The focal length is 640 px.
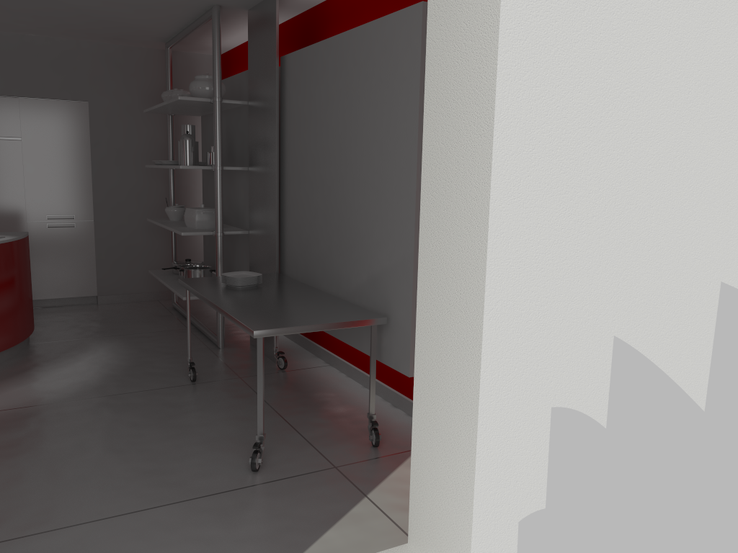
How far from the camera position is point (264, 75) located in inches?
181

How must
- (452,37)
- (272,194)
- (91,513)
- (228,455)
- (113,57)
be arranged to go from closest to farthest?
1. (452,37)
2. (91,513)
3. (228,455)
4. (272,194)
5. (113,57)

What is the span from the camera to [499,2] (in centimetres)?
146

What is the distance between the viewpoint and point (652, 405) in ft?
6.41

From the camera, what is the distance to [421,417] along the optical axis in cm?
185

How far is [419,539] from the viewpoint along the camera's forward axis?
190 cm

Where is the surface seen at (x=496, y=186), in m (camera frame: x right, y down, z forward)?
(0.30, -0.21, 1.53)

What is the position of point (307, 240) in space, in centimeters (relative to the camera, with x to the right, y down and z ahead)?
(-41, -24, 426)

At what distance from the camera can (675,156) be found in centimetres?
183

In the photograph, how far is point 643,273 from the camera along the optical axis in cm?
184

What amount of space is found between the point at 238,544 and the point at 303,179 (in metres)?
2.47

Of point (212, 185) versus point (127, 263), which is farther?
point (127, 263)

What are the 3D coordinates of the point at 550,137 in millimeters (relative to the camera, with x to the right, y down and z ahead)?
(453, -345, 1590)

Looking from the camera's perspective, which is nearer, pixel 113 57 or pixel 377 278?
pixel 377 278

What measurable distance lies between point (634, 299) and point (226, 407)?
267 centimetres

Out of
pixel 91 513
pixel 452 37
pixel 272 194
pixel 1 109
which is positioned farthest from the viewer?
pixel 1 109

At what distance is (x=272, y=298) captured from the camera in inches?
146

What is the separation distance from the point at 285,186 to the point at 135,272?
2.94m

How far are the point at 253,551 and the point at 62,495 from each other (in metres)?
0.98

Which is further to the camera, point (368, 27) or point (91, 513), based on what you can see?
point (368, 27)

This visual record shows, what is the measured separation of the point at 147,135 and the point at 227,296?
3.56m

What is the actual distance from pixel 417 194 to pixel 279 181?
220 centimetres

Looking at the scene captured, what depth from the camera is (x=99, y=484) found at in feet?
9.44
